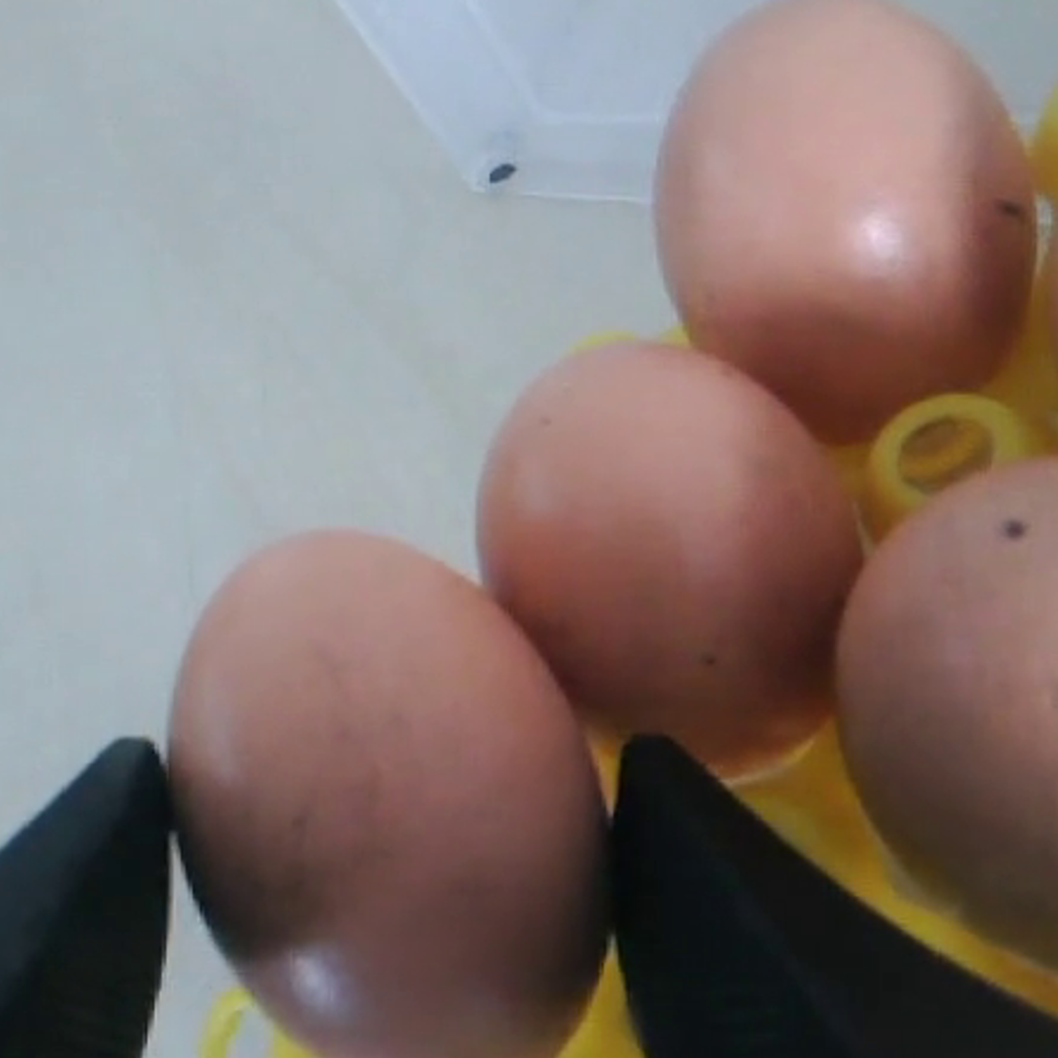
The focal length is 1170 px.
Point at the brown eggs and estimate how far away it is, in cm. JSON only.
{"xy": [671, 543], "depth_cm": 12.0}
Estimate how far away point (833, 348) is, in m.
0.136
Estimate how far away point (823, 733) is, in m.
0.129
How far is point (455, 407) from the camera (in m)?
0.237
